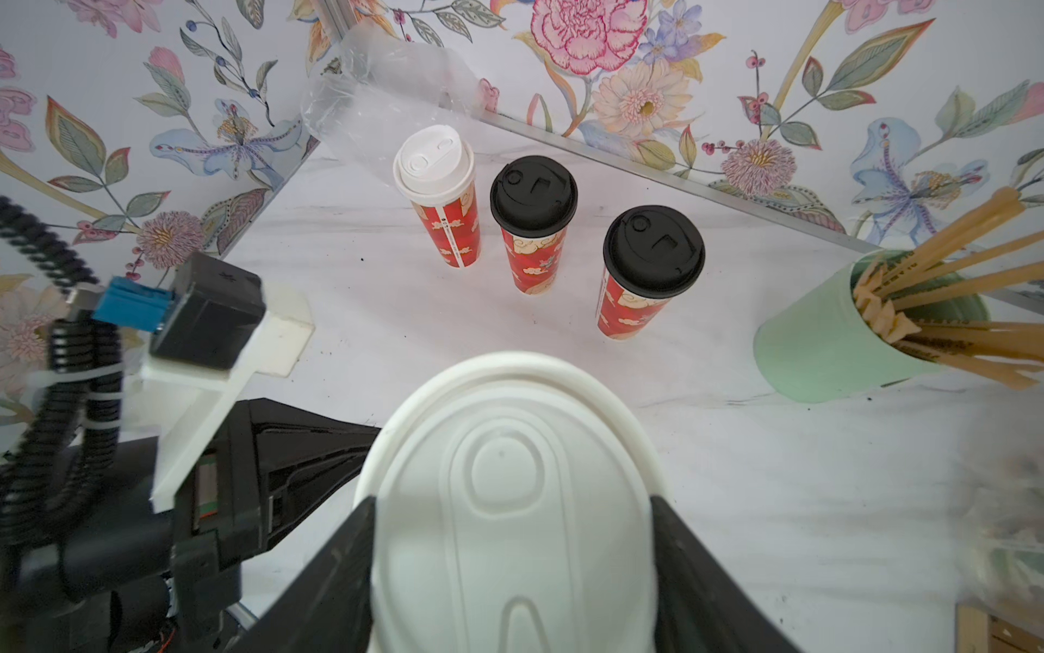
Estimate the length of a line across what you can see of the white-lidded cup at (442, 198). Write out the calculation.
Physical size ≈ 7.3 cm
Edge pixels: (418, 214), (474, 178)
Size in the image = √((474 − 418)² + (214 − 178)²) = 67 px
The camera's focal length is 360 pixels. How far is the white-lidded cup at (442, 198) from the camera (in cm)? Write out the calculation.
Distance from the camera = focal length × physical size / size in the image = 360 × 7.3 / 67 = 39.2 cm
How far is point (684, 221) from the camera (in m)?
0.329
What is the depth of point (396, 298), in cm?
52.5
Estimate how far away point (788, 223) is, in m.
0.544
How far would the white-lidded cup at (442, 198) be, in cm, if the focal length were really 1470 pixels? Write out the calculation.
Distance from the camera = focal length × physical size / size in the image = 1470 × 7.3 / 67 = 160.2 cm
